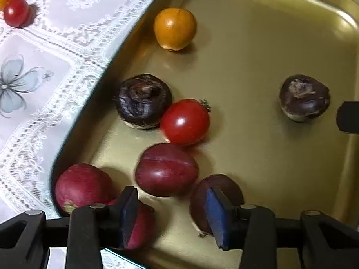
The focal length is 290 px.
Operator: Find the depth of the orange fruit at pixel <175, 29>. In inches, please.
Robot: Approx. 9.2 inches
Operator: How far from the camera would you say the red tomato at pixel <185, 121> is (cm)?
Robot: Approx. 20.3 centimeters
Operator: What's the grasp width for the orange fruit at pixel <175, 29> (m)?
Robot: Approx. 0.037 meters
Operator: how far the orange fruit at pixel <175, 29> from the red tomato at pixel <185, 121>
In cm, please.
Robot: Approx. 8.4 centimeters
